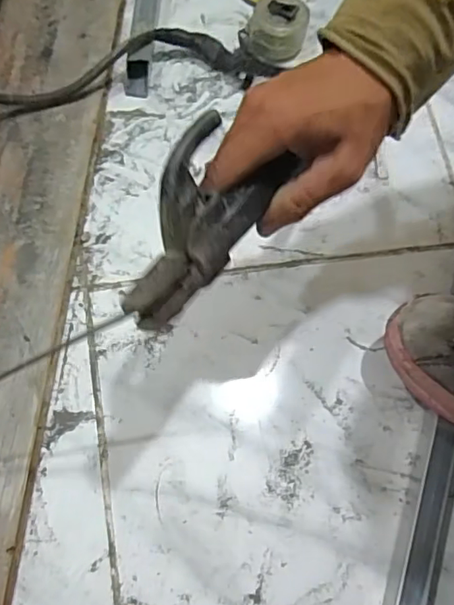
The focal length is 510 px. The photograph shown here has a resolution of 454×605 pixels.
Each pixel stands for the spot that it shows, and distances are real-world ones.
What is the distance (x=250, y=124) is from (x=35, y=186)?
0.996 feet

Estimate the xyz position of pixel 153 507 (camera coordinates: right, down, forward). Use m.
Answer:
(-0.064, 0.179, 0.414)

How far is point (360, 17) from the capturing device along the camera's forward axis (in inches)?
12.95

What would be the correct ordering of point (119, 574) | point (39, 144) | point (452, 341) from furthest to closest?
point (39, 144)
point (452, 341)
point (119, 574)

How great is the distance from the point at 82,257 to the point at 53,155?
119 millimetres

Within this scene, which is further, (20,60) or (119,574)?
(20,60)

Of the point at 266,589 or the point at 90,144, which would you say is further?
the point at 90,144

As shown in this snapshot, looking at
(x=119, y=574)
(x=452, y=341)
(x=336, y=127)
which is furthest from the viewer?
(x=452, y=341)

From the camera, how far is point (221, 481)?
431 millimetres

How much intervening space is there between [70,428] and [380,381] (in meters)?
0.292

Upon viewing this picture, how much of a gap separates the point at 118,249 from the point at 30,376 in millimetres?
158

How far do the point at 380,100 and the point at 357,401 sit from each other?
0.849ft

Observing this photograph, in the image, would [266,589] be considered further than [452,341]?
No

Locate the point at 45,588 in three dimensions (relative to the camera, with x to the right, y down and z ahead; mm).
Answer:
(-151, 238, 375)

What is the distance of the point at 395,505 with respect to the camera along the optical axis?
1.441ft

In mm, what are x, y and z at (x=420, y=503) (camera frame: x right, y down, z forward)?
(169, 179, 438)

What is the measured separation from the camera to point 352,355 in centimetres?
49.8

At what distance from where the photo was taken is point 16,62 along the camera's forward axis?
616 millimetres

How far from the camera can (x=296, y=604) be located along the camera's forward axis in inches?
15.44

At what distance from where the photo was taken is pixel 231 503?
0.424 m

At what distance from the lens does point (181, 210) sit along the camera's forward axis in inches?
11.76

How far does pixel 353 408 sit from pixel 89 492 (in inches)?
9.94

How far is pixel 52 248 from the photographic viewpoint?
50.8cm
